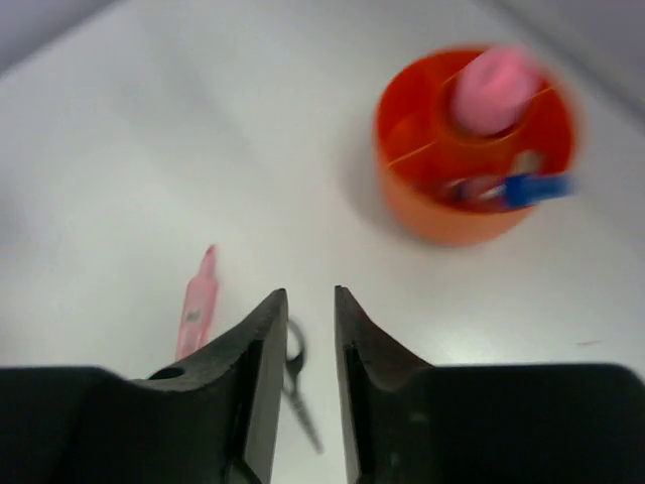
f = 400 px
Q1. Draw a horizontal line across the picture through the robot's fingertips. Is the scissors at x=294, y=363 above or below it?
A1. below

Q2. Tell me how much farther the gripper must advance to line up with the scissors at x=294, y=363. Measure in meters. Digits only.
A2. 0.062

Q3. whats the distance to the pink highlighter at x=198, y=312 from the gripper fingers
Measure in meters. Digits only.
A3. 0.242

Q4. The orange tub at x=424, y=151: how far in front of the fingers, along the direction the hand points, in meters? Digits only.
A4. 0.161

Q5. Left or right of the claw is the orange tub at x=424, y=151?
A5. right

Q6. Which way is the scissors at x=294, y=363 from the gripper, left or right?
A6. left

